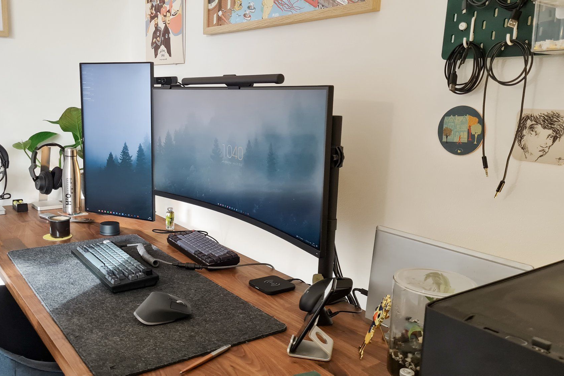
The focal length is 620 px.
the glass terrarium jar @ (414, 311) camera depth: 44.1 inches
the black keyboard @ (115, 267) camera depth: 59.7 inches
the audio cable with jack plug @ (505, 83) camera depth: 46.9 inches
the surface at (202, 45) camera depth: 80.7 inches
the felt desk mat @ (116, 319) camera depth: 50.7 inches
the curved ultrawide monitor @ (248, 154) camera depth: 61.3 inches
